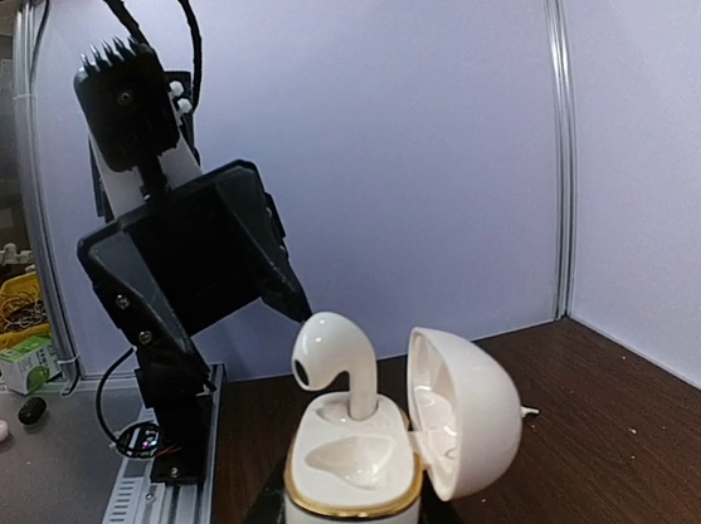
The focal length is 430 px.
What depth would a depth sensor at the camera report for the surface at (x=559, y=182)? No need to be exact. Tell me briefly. I'd estimate 81 cm.
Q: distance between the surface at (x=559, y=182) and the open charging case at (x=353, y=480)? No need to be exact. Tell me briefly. Around 89 cm, point to point.
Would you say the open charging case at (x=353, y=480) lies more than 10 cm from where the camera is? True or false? False
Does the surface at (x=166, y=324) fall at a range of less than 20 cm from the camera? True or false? True
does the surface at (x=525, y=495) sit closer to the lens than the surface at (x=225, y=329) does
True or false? True
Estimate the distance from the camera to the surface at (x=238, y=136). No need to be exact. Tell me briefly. 65 cm, roughly.
